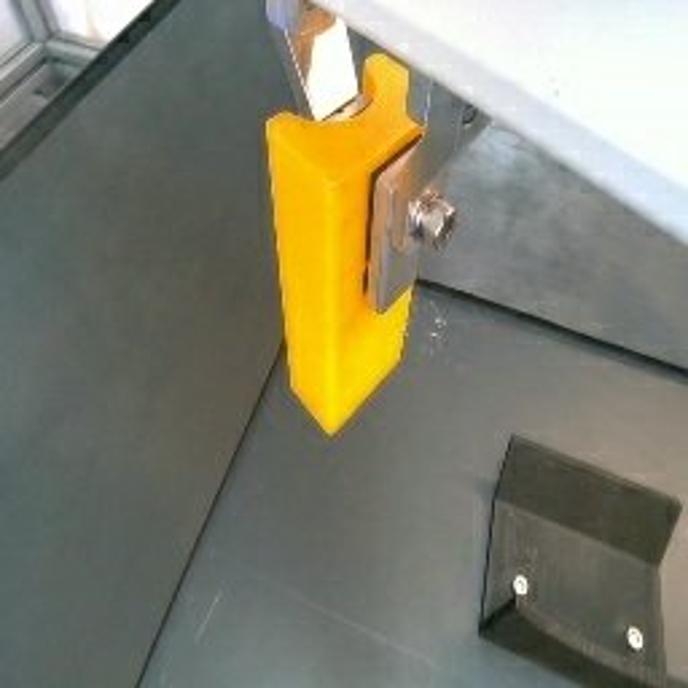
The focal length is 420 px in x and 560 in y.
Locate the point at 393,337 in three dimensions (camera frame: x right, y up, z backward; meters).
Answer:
(0.026, 0.003, -0.188)

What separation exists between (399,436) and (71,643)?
9.89 inches

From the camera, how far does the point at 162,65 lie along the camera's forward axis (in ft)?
1.112

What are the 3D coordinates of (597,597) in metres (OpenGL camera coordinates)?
(0.186, -0.134, -0.296)

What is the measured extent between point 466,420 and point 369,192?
0.274 m

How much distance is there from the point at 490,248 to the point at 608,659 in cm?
26.6

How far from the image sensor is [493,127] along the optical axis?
1.303 feet

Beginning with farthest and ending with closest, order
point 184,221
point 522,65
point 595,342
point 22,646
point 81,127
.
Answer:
point 595,342, point 184,221, point 81,127, point 22,646, point 522,65

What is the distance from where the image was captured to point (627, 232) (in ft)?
1.233

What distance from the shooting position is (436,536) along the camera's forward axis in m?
0.323

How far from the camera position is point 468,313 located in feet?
1.372

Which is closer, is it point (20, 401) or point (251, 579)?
point (20, 401)

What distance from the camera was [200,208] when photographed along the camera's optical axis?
34.9cm

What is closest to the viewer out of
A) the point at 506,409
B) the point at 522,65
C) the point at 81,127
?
the point at 522,65

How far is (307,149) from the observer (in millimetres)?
122

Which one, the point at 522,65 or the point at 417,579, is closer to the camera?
the point at 522,65

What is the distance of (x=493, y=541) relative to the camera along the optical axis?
314 mm

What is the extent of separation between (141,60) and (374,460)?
0.995ft

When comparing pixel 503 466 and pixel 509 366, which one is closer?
pixel 503 466

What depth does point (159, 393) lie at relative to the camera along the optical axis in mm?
306

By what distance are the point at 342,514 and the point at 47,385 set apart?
214 millimetres

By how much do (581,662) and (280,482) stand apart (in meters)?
0.221

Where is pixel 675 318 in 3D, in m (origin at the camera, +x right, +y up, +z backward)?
(0.305, 0.019, -0.374)
